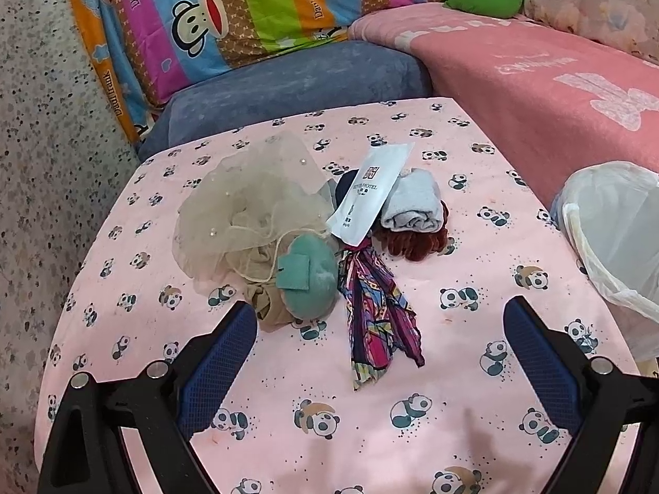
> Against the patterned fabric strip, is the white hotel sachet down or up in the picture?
up
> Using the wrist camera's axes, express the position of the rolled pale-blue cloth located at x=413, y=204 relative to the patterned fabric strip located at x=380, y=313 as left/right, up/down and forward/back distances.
right: 1.2 in; up: 3.6 in; forward: 0.9 in
